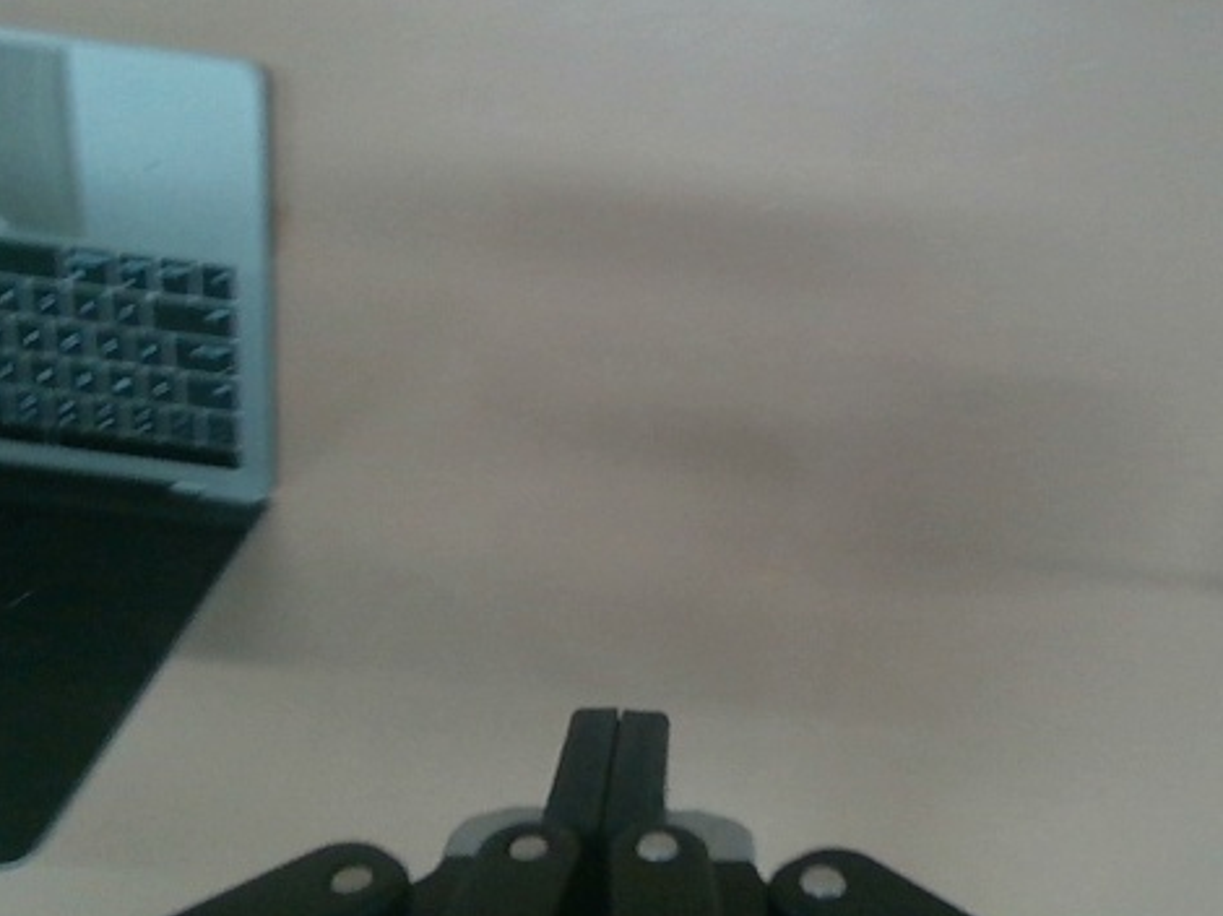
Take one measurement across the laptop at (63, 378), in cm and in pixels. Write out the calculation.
Real span ≈ 31.4 cm
Edge pixels: (63, 37), (63, 808)
Span in pixels = 808 - 37 = 771 px
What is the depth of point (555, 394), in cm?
48.9
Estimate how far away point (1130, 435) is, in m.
0.49
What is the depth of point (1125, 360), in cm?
48.1
